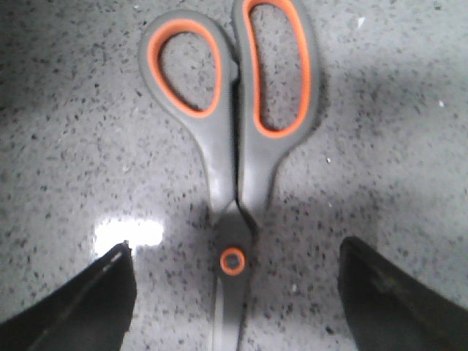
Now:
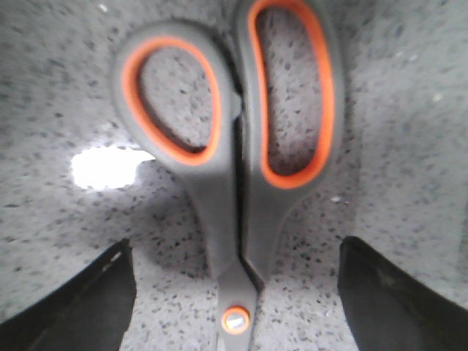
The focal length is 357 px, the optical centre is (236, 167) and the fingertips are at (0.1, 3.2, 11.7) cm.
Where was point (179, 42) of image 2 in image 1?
[191, 24]
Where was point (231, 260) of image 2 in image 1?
[228, 201]
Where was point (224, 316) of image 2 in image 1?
[222, 258]
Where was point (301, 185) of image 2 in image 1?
[287, 134]
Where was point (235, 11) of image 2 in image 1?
[234, 5]
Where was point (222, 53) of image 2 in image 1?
[224, 36]
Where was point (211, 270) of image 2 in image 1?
[213, 210]
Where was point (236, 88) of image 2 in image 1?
[234, 59]
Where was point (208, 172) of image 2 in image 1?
[211, 124]
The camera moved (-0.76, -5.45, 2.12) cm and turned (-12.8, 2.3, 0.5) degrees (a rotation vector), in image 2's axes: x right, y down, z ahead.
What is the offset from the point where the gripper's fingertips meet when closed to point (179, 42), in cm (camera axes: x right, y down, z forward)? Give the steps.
Same point in image 1: (191, 24)
Lens distortion: small
Corrected for the turn = (191, 24) rotated by (12.8, -2.3, -0.5) degrees = (168, -80)
Parallax in y = -80 − 42 = -122 px
Pixels from centre = -80 − 167 = -247 px
Depth = (focal length × move down − pixels from centre × move ahead) / parallax = (357 × (-5.45) − (-247) × 2.12) / (-122) = (-1945.65 − (-523.64)) / (-122) = -1422.01 / (-122) = 11.7 cm
Right of the camera = (x − centre x) × depth / focal length = (179 − 236) × 11.7 / 357 = -1.9 cm
Down from the camera = (y − centre y) × depth / focal length = (42 − 167) × 11.7 / 357 = -4.1 cm
From the fingertips = (right, down, depth) − fingertips = (-1.9, -4.1, 11.7) − (0.1, 3.2, 11.7) = (-2.0, -7.3, 0.0) cm
Is that point where the fingertips would close? no
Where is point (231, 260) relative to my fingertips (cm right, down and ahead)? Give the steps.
Same point in image 1: (228, 201)
Lens distortion: small
Corrected for the turn = (228, 201) rotated by (12.8, -2.3, -0.5) degrees = (213, 121)
Parallax in y = 121 − 260 = -139 px
Pixels from centre = 121 − 167 = -46 px
Depth = (focal length × move down − pixels from centre × move ahead) / parallax = (357 × (-5.45) − (-46) × 2.12) / (-139) = (-1945.65 − (-97.52)) / (-139) = -1848.13 / (-139) = 13.3 cm
Right of the camera = (x − centre x) × depth / focal length = (231 − 236) × 13.3 / 357 = -0.2 cm
Down from the camera = (y − centre y) × depth / focal length = (260 − 167) × 13.3 / 357 = 3.5 cm
From the fingertips = (right, down, depth) − fingertips = (-0.2, 3.5, 13.3) − (0.1, 3.2, 11.7) = (-0.3, 0.3, 1.6) cm
Is that point where the fingertips would close? maybe
